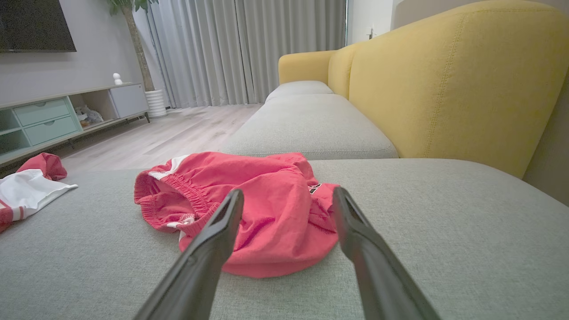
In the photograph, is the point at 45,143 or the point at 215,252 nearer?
the point at 215,252

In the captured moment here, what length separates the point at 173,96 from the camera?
144.39 inches

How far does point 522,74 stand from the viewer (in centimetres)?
45.1

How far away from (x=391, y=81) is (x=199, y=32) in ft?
11.48

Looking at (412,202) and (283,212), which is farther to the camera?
(412,202)

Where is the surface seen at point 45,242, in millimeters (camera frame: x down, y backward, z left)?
(87, -278, 321)

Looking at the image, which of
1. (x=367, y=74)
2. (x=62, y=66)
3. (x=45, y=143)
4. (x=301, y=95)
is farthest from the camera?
(x=62, y=66)

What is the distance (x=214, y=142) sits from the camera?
6.232ft

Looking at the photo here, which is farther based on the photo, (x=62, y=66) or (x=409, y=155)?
(x=62, y=66)

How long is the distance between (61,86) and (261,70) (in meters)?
2.40

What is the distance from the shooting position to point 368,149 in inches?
25.11

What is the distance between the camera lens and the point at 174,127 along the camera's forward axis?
98.27 inches

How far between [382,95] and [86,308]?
956mm

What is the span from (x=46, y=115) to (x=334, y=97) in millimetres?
2227

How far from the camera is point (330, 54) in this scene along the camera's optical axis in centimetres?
249.9

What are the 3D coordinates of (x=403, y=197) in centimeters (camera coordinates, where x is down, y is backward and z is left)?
(2.9, -32.2, -17.6)

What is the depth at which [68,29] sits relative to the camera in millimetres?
1999

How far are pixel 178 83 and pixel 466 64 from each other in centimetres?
399.3

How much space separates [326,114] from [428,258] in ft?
2.46

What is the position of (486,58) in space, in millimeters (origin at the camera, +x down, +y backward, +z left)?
(-257, -451, -436)

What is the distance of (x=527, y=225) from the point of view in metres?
0.26

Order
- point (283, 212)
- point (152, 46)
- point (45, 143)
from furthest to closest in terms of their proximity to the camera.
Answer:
point (152, 46)
point (45, 143)
point (283, 212)

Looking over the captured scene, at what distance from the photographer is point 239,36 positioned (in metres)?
3.22
